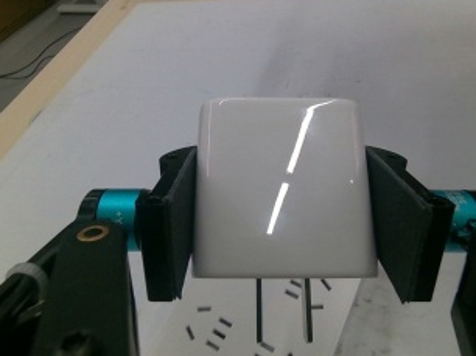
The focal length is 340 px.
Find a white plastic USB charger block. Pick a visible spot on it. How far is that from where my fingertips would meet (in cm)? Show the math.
Where the fingertips would meet: at (277, 191), depth ≈ 11.4 cm
White plastic USB charger block: at (283, 223), depth ≈ 8.3 cm
Forward = object depth - fingertip depth = 8.3 - 11.4 = -3.1 cm
Right of the fingertips ≈ -0.1 cm
Down from the fingertips ≈ 0.6 cm
Distance = √(forward² + right² + down²) = √((-3.1)² + (-0.1)² + 0.6²) = 3.2 cm
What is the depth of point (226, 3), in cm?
46.3
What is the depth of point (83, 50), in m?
0.465
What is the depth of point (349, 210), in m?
0.085
